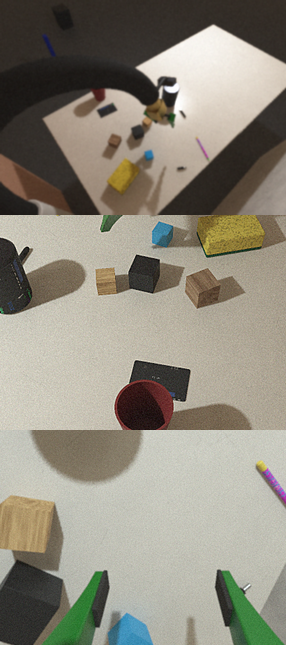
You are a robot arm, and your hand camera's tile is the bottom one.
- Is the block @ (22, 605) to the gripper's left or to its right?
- left
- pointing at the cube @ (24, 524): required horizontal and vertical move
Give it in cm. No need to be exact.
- left by 10 cm, up by 2 cm
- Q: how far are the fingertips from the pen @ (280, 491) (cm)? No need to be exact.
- 19 cm
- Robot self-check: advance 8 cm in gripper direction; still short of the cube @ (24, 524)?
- no
